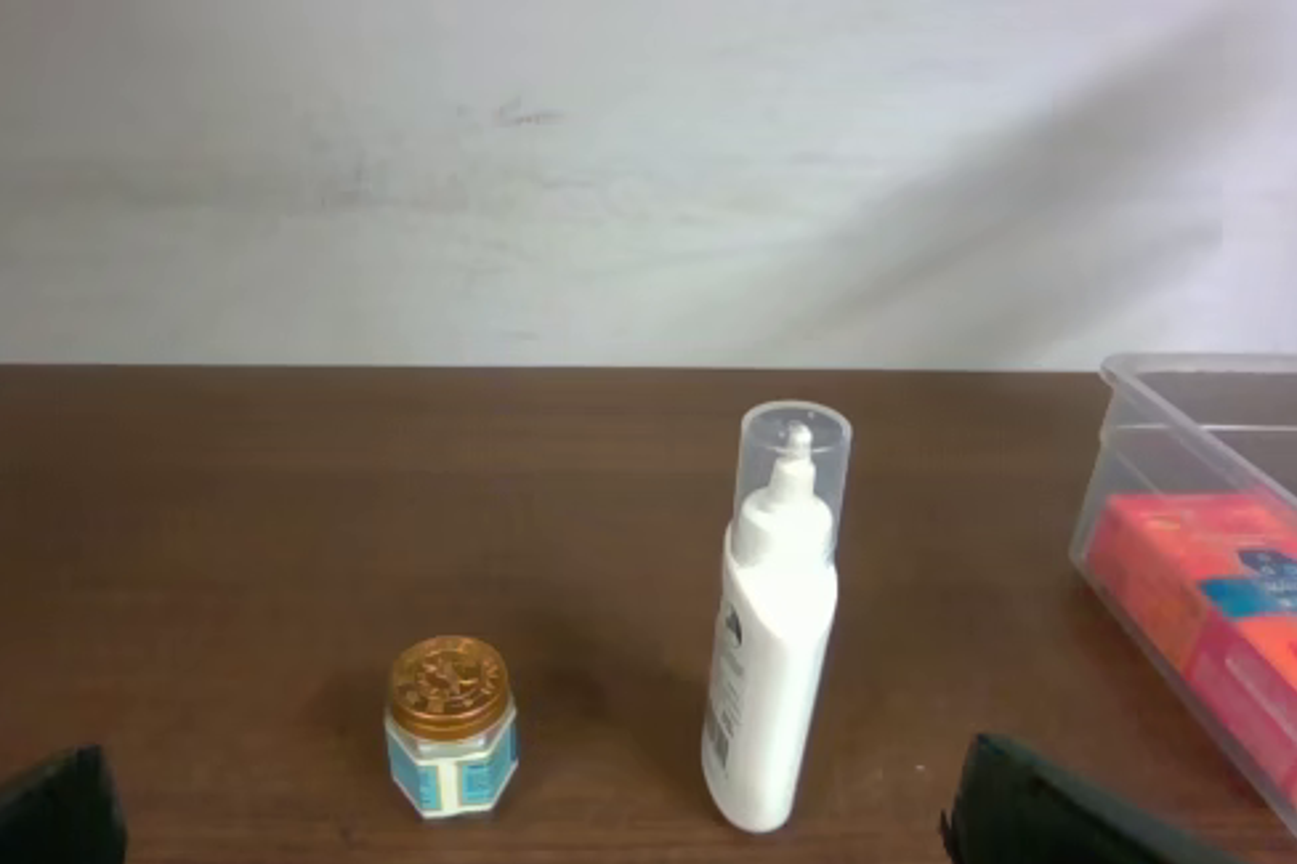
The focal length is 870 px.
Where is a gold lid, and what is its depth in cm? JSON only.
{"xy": [450, 695], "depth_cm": 27.3}
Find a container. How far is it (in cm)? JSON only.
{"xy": [1229, 548], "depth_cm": 32.1}
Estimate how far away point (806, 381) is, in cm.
61.0
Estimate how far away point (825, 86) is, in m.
0.53
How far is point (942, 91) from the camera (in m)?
0.53
